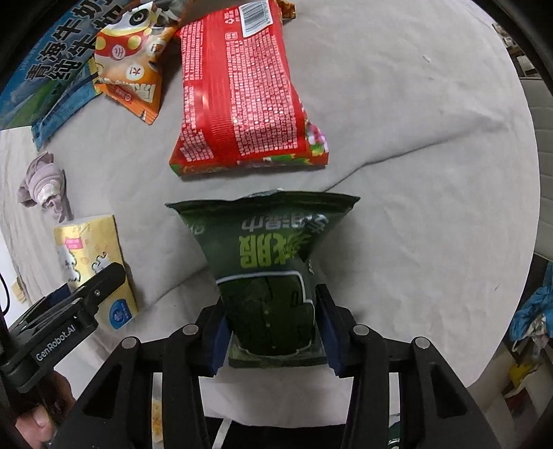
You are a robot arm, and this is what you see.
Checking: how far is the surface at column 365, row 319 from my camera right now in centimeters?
16.3
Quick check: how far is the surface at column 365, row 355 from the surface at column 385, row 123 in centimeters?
14.5
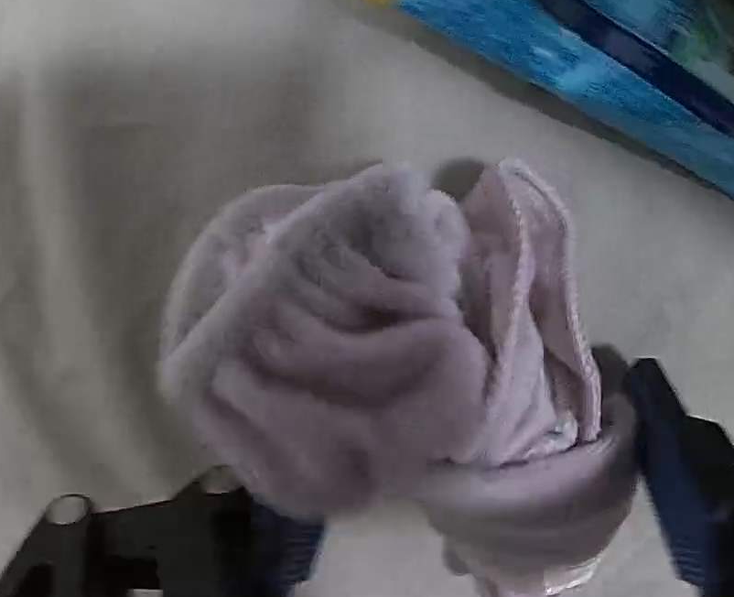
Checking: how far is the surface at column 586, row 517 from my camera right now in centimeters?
9.3
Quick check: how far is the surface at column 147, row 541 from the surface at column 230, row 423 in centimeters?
2.4
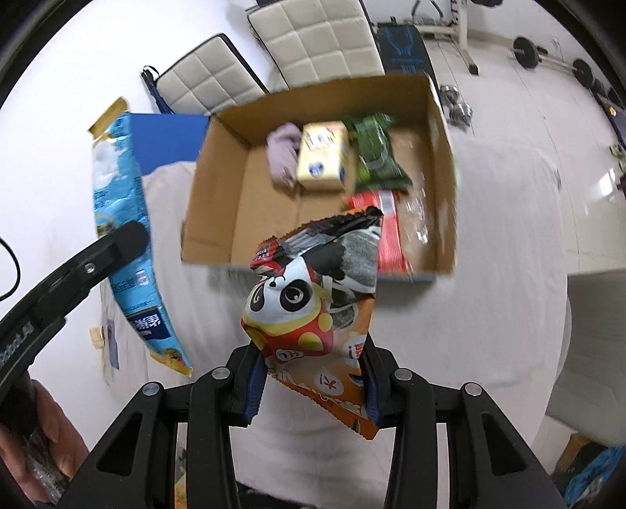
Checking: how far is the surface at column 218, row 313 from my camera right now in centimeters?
38.6
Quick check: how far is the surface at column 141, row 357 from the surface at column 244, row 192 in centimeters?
48.7
